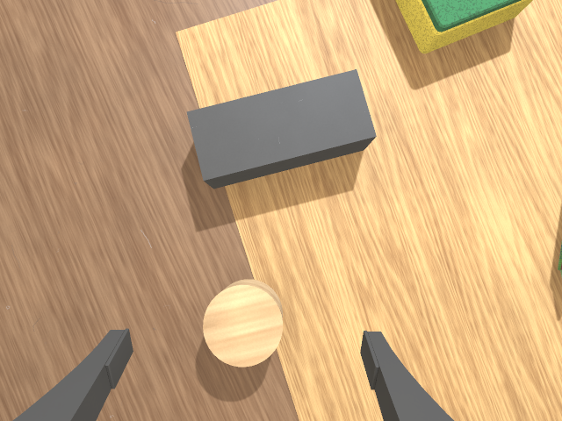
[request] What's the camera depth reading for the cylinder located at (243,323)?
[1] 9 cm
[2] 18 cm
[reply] 2
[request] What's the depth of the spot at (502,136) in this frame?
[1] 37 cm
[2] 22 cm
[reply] 2
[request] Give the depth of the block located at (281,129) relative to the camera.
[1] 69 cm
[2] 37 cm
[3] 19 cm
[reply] 3
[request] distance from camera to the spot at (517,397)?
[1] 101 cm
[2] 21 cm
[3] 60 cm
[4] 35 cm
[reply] 2
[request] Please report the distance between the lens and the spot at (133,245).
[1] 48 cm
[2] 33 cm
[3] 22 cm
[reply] 3
